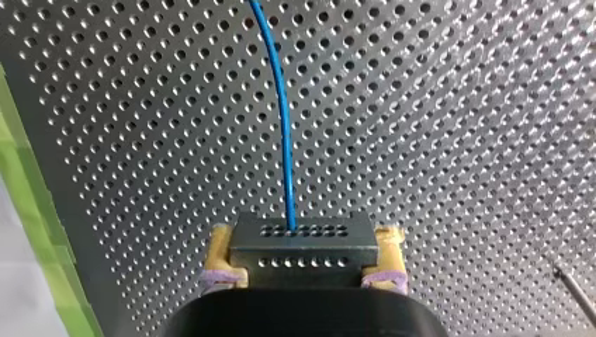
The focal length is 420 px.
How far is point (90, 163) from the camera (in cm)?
40.8
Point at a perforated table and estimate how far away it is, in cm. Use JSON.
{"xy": [456, 141], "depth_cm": 39.6}
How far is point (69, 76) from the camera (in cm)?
36.3
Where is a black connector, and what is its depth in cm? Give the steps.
Pixel: (302, 239)
Edges: (229, 249), (376, 249)
Apparent size = 376 − 229 = 147 px
Actual size ≈ 3.9 cm
Distance = focal length × actual size ÷ apparent size = 420 × 3.9 ÷ 147 = 11.1 cm
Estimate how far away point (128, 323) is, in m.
0.53
